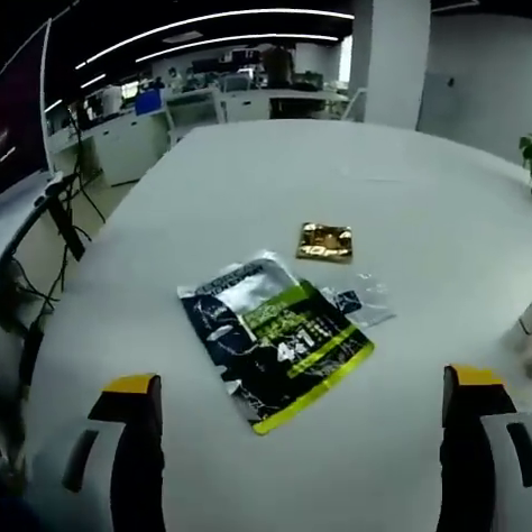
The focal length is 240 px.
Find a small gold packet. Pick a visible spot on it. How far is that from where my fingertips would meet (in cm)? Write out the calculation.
Where the fingertips would meet: at (294, 353), depth ≈ 12.4 cm
Small gold packet: at (328, 242), depth ≈ 28.7 cm
Forward = object depth - fingertip depth = 28.7 - 12.4 = 16.3 cm
Right of the fingertips ≈ 3.8 cm
Down from the fingertips ≈ -7.4 cm
Distance = √(forward² + right² + down²) = √(16.3² + 3.8² + (-7.4)²) = 18.3 cm
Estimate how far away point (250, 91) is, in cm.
229.6
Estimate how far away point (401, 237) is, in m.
0.30
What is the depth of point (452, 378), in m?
0.08
